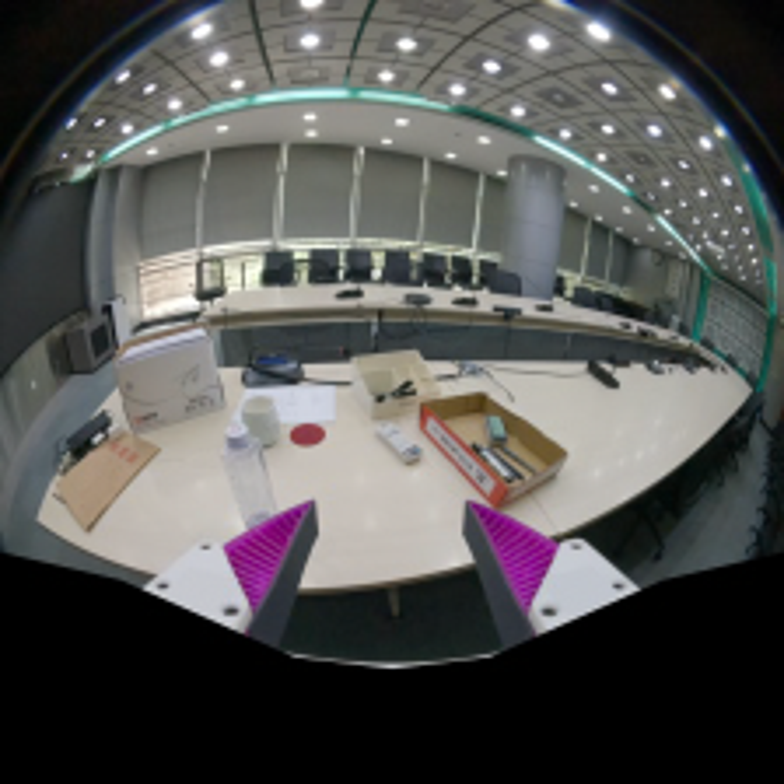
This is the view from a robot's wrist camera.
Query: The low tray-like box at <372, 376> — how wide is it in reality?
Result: 0.237 m
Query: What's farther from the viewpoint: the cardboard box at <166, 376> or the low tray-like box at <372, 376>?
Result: The low tray-like box
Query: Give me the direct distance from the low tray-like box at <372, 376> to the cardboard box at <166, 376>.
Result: 0.596 m
